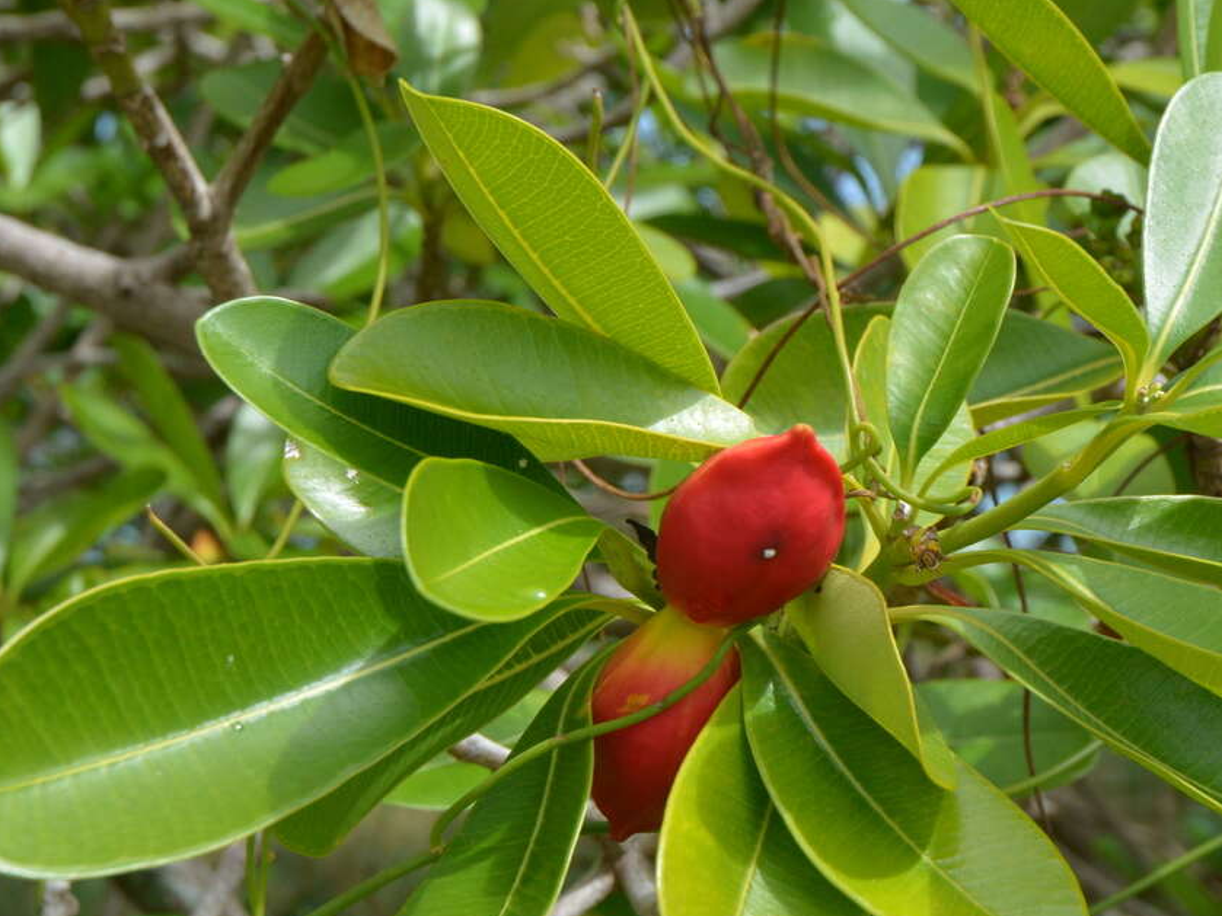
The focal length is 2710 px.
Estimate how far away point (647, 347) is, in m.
0.412
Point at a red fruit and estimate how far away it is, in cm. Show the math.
Position in the image: (663, 733)
Edge pixels: (616, 838), (688, 616)
Span in the image = sqrt((688 - 616)^2 + (838 - 616)^2) = 233 px
True span: about 3.5 cm
Distance = focal length * true span / span in the image = 2710 * 3.5 / 233 = 40.7 cm
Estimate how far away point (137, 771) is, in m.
0.358
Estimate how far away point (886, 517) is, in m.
0.420
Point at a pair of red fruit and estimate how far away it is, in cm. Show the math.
Position in the image: (711, 593)
Edge pixels: (603, 814), (804, 428)
Span in the image = sqrt((804 - 603)^2 + (814 - 428)^2) = 435 px
True span: about 6.2 cm
Distance = focal length * true span / span in the image = 2710 * 6.2 / 435 = 38.6 cm
